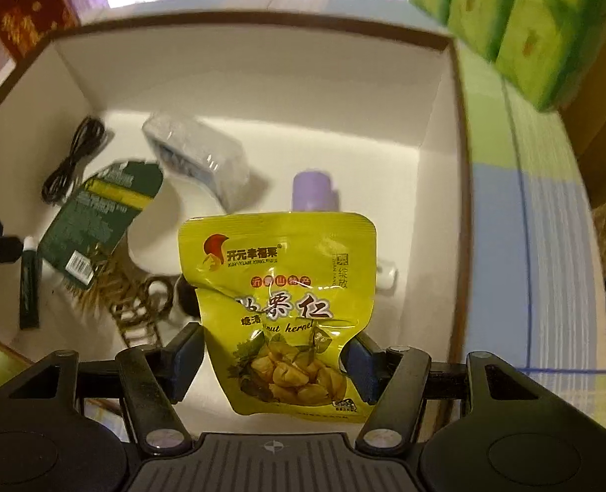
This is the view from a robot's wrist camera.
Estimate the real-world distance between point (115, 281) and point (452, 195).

20.7 centimeters

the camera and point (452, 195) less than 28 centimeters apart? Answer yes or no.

yes

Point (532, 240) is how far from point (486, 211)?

4.8 centimeters

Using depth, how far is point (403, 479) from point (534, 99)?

41.3 centimeters

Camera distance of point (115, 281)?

21.9 centimeters

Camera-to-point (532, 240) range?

26.8 centimeters

